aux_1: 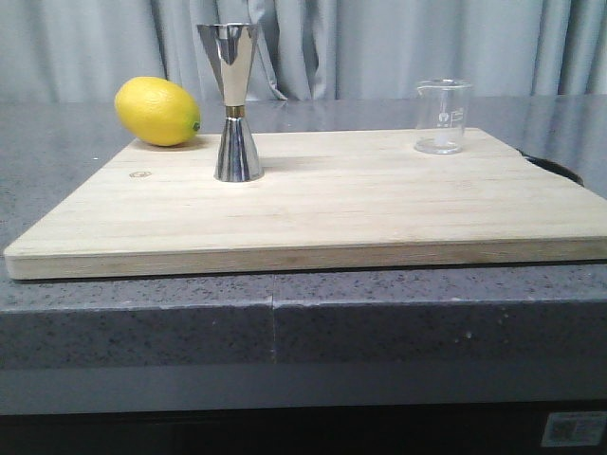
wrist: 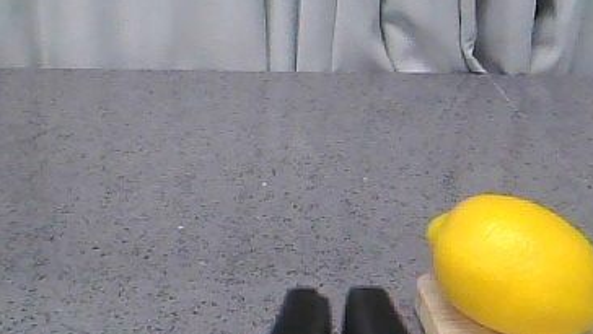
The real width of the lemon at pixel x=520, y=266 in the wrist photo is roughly 8.1 cm.
